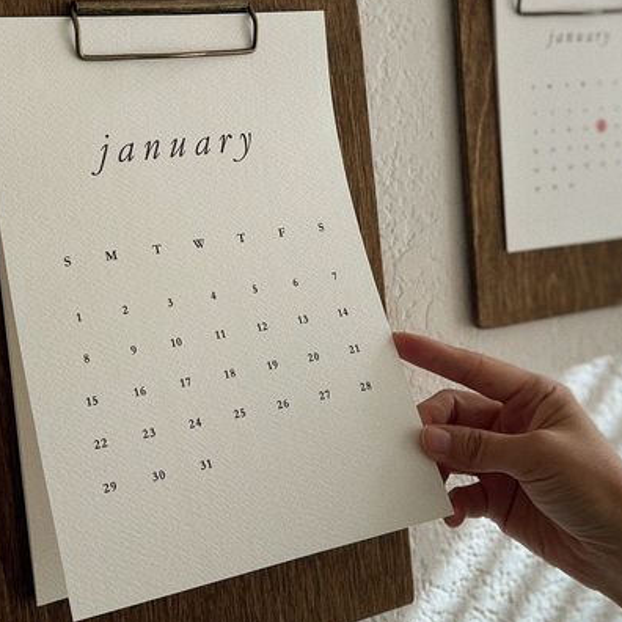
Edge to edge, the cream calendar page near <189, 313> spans 140 mm.
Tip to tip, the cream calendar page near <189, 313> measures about 216 mm.
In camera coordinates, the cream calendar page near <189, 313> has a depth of 596 mm.
